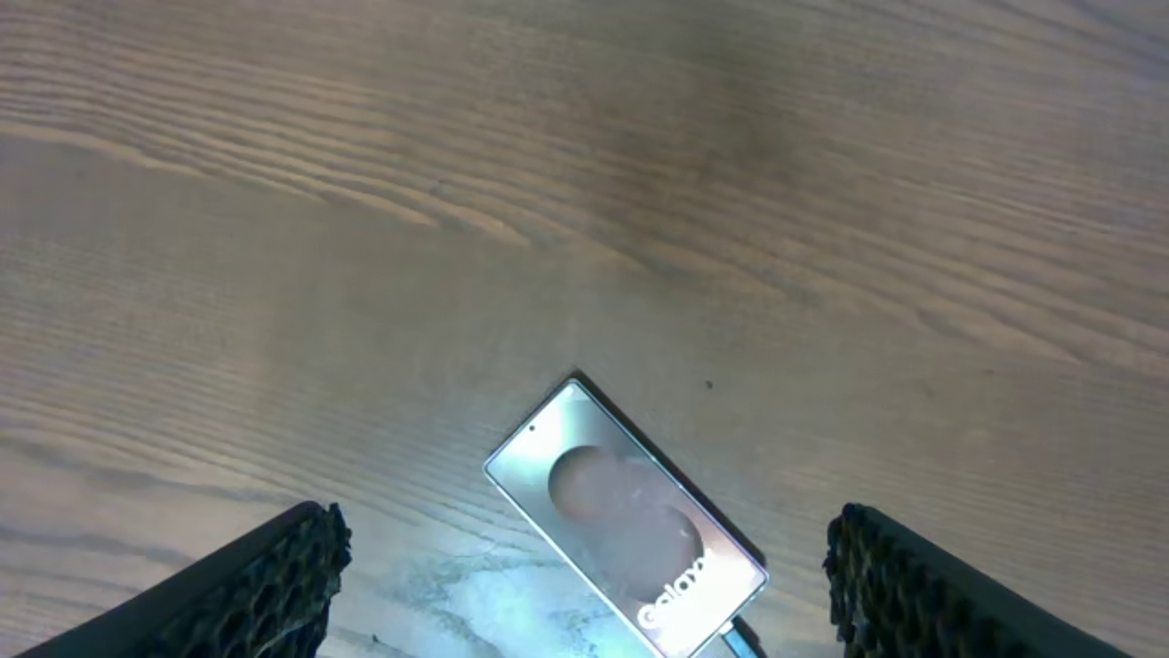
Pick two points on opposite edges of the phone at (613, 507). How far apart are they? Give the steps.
Physical size: about 16.3 cm
Edges: (528, 418), (725, 624)
Apparent size = sqrt((725 - 528)^2 + (624 - 418)^2) = 285 px
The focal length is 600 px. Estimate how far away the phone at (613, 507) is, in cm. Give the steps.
Depth = focal length * physical size / apparent size = 600 * 16.3 / 285 = 34.3 cm
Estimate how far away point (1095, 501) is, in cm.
34.5
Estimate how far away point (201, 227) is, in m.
0.38
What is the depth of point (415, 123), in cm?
37.9
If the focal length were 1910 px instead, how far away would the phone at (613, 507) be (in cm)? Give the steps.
Depth = focal length * physical size / apparent size = 1910 * 16.3 / 285 = 109.2 cm
